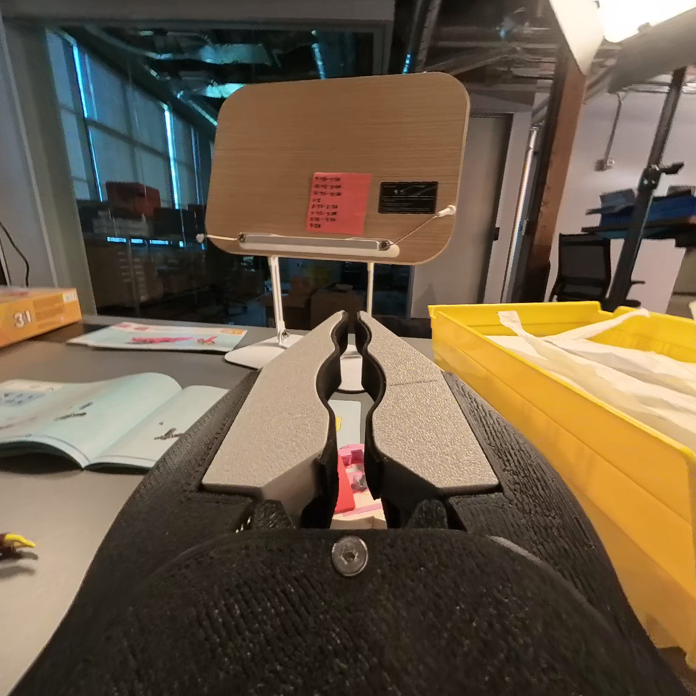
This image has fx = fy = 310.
> Need to know if the grey table at <45, 510> is further from the camera than the wooden book stand at <335, 164>. (yes/no)
No
> What's the camera depth reading for the open booklet at <85, 420>? Give it in centimeters. A rough figure will do.
25 cm
> Which has more distance from the camera: the point at <41, 66> or the point at <10, 311>?
The point at <41, 66>
> The point at <286, 308> and the point at <1, 413>: which is further from the camera?
The point at <286, 308>
> Give me the range from the camera to the point at <228, 287>. Give it in centimeters. A rough figure will do.
395 cm
